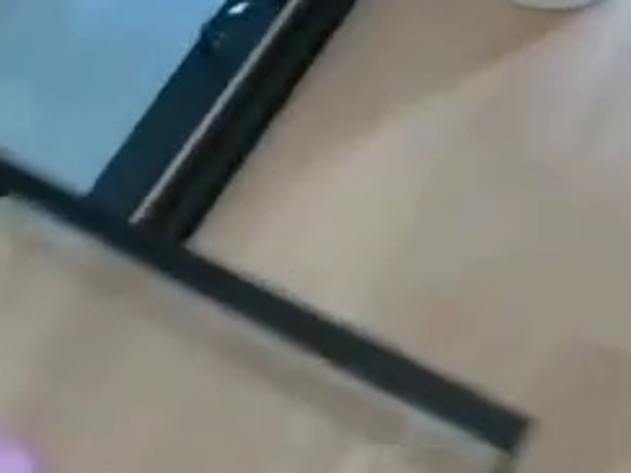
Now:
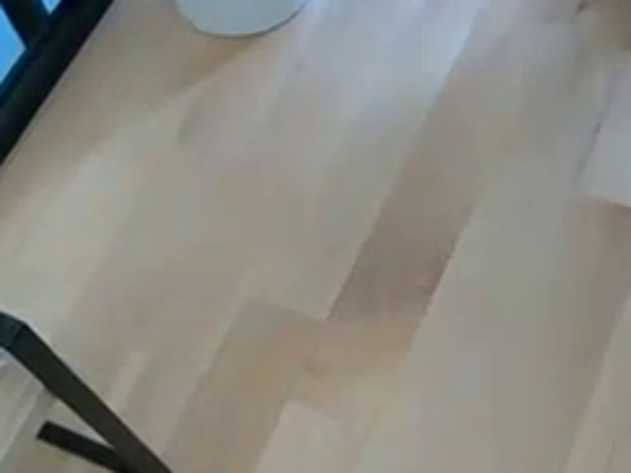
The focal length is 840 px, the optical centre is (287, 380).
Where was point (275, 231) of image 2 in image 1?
[598, 252]
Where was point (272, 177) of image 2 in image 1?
[593, 185]
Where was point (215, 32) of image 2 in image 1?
[518, 1]
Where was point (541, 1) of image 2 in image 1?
out of view
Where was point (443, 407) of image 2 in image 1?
out of view
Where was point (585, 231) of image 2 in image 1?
out of view
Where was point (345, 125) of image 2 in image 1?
out of view
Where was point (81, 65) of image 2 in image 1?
[357, 25]
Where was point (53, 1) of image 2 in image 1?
out of view
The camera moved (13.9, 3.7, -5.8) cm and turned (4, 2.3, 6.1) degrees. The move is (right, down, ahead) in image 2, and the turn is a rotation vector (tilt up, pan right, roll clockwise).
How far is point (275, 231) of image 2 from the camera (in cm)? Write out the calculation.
Same point in image 1: (598, 252)
Lens distortion: small
Corrected for the turn = (598, 252) rotated by (-4, -2.3, -6.1) degrees = (546, 283)
Shift in x = 546 - 275 = 271 px
Pixels from centre = 546 - 287 = 259 px
Depth = (focal length * move right - pixels from centre * move ahead) / shift = (840 * 13.9 - 259 * (-5.8)) / 271 = (11676 - (-1502.2)) / 271 = 13178.2 / 271 = 48.6 cm
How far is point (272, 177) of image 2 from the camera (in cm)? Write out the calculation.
Same point in image 1: (593, 185)
Lens distortion: small
Corrected for the turn = (593, 185) rotated by (-4, -2.3, -6.1) degrees = (533, 219)
Shift in x = 533 - 272 = 261 px
Pixels from centre = 533 - 287 = 246 px
Depth = (focal length * move right - pixels from centre * move ahead) / shift = (840 * 13.9 - 246 * (-5.8)) / 261 = (11676 - (-1426.8)) / 261 = 13102.8 / 261 = 50.2 cm
